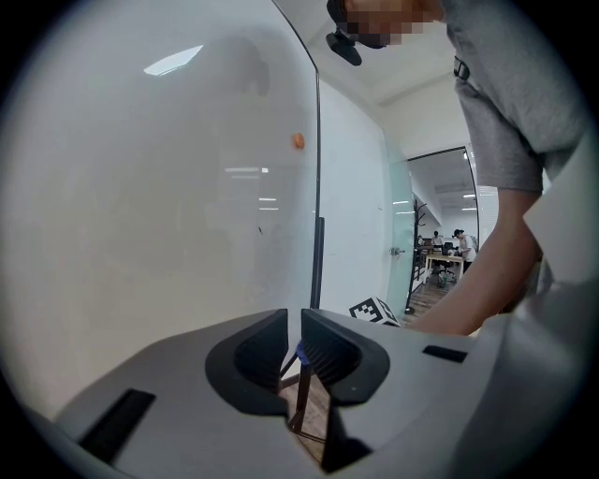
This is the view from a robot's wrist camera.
### Estimate the real-world distance between the spot at (262, 164) and the spot at (244, 269). (Unit: cm)
13.2 cm

### What's the range from the camera to the spot at (205, 201)? (Unit: cm)
10.6 cm

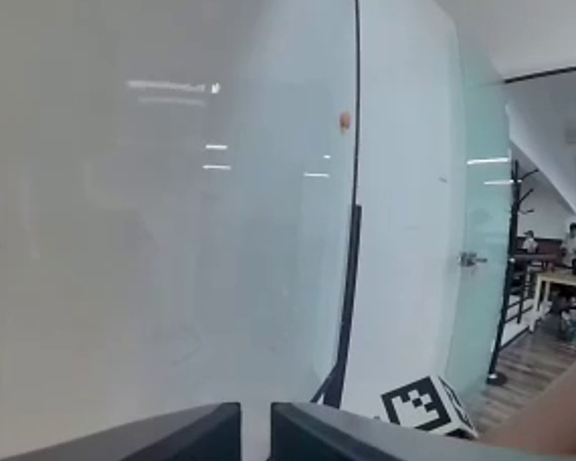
### Estimate the real-world distance between the spot at (350, 154) and the spot at (486, 152). (Unit: cm)
174.3 cm

### What's the range from the camera to the spot at (498, 7)? (Unit: cm)
170.3 cm

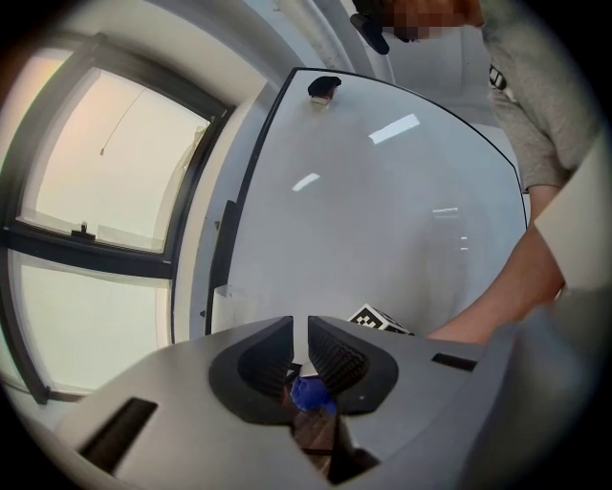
### Estimate the real-world distance between the spot at (375, 200) and the spot at (200, 271). (Unit: cm)
48.7 cm

### What's the range from the camera to the spot at (324, 256)? (Unit: cm)
27.3 cm

